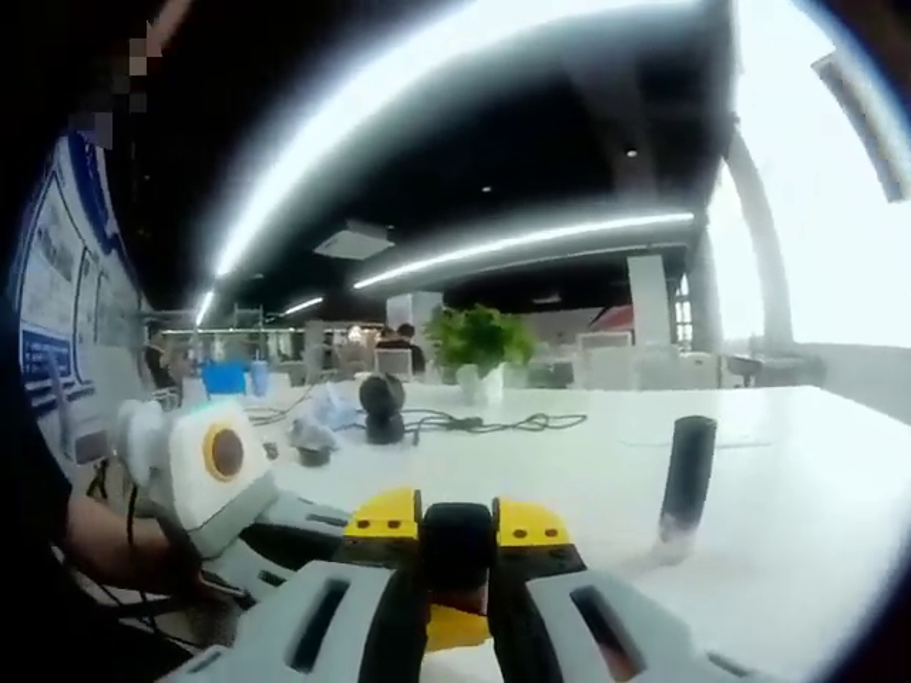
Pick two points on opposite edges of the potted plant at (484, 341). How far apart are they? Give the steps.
True size ≈ 25.4 cm
Endpoints: (450, 372), (514, 315)
Apparent size = √((514 - 450)² + (372 - 315)²) = 86 px
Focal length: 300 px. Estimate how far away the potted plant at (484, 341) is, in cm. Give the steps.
Distance = focal length × true size / apparent size = 300 × 25.4 / 86 = 88.6 cm
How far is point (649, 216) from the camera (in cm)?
297.9
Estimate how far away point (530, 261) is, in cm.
475.1
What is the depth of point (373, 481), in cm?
38.8
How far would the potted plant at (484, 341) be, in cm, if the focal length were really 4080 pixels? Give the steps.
Distance = focal length × true size / apparent size = 4080 × 25.4 / 86 = 1205.0 cm
